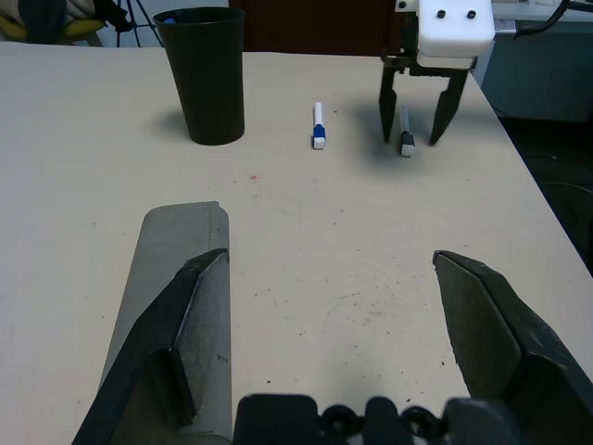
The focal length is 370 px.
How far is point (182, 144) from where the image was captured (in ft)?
1.237

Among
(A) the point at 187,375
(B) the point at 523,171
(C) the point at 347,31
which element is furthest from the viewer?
(C) the point at 347,31

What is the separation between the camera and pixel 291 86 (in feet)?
1.666

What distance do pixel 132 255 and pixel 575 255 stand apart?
29.8cm

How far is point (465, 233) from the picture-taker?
0.860 feet

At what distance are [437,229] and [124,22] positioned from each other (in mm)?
1663

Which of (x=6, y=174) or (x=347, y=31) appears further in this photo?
(x=347, y=31)

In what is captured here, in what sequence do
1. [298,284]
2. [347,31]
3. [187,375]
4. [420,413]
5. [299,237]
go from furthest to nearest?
[347,31] → [299,237] → [298,284] → [187,375] → [420,413]

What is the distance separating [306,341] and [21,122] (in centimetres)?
43.8

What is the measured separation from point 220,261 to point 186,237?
11.8cm

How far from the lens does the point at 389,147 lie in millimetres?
364

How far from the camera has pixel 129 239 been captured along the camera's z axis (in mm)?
260

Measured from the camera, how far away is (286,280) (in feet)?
0.751

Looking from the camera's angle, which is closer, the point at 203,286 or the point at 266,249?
the point at 203,286

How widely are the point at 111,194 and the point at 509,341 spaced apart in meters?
0.311

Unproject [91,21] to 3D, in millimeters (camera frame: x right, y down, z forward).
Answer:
(-772, -752, 1352)

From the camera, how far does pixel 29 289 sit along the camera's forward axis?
22.5 centimetres

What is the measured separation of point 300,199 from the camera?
297 millimetres

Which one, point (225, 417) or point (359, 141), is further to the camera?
point (359, 141)

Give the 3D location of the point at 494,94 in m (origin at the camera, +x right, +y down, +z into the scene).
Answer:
(0.791, -0.517, 1.455)

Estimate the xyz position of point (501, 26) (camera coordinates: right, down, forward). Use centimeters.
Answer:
(15.2, -14.6, 26.9)

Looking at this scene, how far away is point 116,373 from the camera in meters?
0.069

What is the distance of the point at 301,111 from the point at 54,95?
346 millimetres
